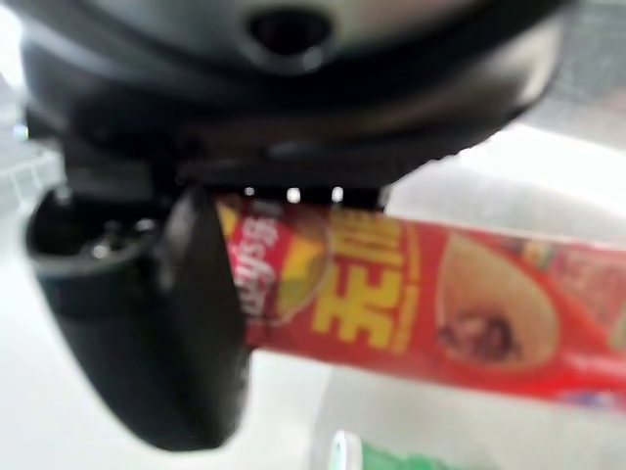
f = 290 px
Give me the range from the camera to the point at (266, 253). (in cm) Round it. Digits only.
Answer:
9
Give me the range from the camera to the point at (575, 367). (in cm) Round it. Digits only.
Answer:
10
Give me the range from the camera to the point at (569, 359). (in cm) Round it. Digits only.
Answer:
10
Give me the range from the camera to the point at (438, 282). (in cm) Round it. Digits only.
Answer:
10
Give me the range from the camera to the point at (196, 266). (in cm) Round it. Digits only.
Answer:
7
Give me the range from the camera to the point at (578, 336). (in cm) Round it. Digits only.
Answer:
10
